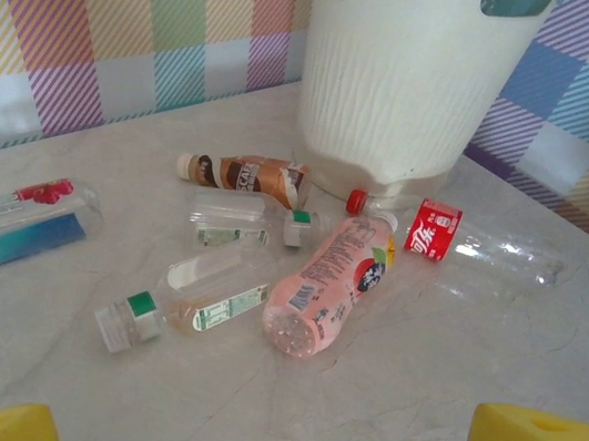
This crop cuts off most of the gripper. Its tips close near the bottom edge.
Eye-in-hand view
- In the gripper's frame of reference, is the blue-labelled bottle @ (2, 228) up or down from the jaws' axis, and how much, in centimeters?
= down 8.0
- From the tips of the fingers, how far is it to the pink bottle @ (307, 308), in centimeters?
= 27.7
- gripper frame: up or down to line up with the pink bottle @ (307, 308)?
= down
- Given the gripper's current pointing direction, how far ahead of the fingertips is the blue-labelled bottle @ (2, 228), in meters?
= 0.321
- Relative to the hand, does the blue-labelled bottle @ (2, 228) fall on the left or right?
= left
